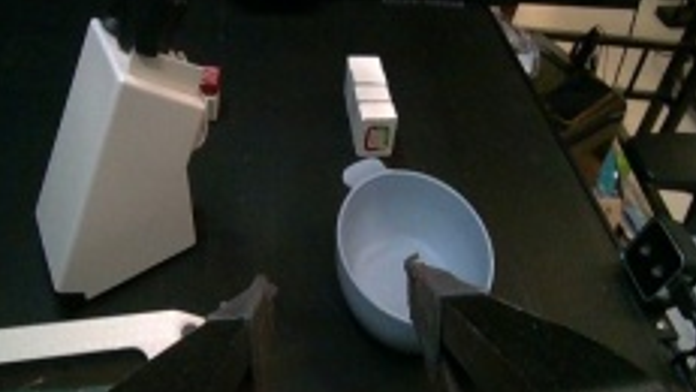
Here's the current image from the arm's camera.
To fit around the white knife block, the fingers should spread ten centimetres.
